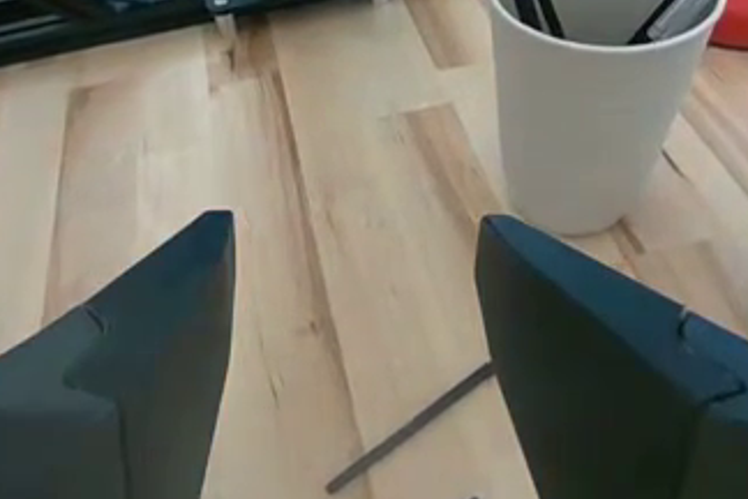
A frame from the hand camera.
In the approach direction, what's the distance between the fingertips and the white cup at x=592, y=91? 173 millimeters
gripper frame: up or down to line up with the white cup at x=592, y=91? down
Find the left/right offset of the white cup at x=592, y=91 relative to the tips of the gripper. 100 millimeters to the right
